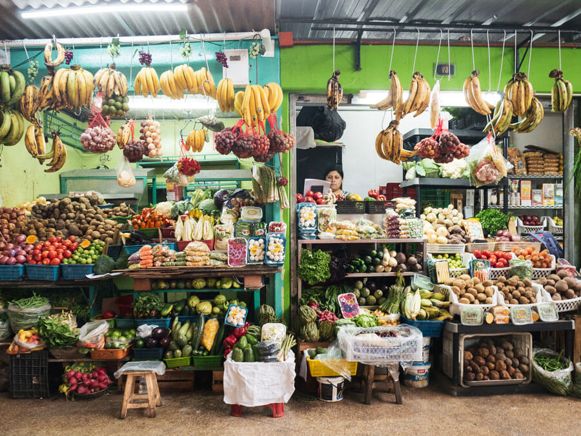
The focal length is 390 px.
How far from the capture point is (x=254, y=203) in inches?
179

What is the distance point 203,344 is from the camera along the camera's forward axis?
3877 millimetres

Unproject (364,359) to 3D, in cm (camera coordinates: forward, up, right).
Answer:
(351, -127, 66)

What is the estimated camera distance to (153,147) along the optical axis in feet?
12.0

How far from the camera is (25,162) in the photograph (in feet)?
20.3

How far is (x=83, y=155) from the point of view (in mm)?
8086

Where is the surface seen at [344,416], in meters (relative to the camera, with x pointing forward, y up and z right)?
(3.39, -1.72, 0.47)

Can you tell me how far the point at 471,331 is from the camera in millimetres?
3752

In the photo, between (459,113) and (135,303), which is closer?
(135,303)

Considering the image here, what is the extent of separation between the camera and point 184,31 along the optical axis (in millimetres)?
3666

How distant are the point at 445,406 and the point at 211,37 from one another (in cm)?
429

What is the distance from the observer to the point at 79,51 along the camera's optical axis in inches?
175

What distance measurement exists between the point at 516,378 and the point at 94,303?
4450 millimetres

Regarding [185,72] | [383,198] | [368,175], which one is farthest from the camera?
[368,175]

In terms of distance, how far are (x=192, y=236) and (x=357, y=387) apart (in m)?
2.33

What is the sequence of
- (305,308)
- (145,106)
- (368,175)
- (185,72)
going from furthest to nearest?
(368,175), (145,106), (305,308), (185,72)

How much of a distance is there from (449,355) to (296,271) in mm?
1782

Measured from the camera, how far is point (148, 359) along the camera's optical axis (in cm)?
382

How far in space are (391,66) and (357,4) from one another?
900 millimetres

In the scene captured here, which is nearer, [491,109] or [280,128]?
[280,128]

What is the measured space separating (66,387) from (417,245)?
13.4 ft

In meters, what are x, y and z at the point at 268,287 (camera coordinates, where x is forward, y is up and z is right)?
(4.55, -0.81, -0.26)

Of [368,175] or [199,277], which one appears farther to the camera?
[368,175]
